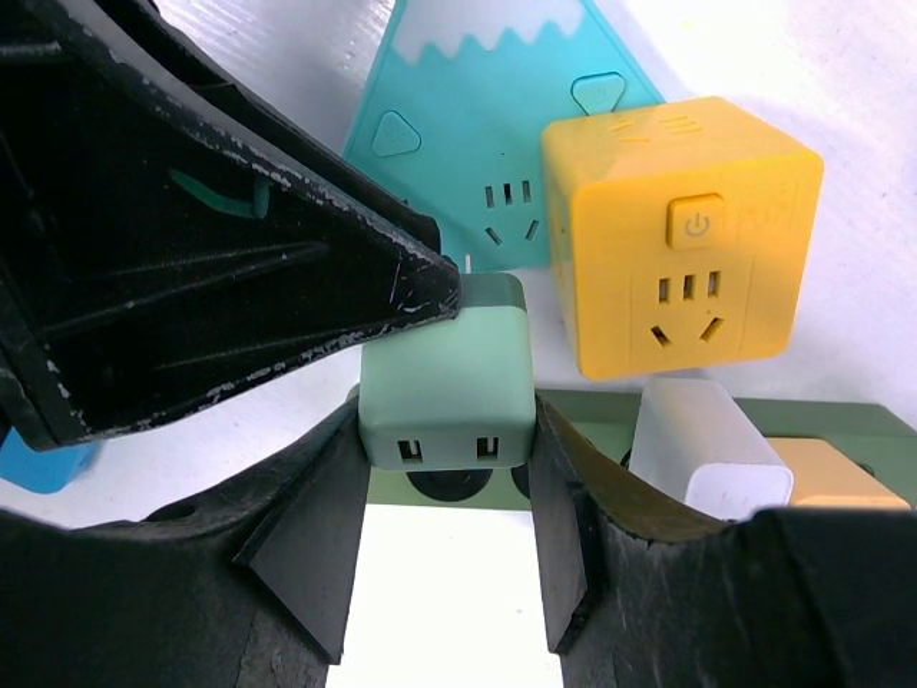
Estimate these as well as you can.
**Which way would you flick the teal power strip at (453, 115), left or right from the camera's view, to shrink its gap to the yellow cube socket block at (682, 204)?**
Right.

**To shift a zoomed-in viewing window from the teal power strip at (453, 115) over to the yellow cube socket block at (682, 204), would the window move left or right?**
Right.

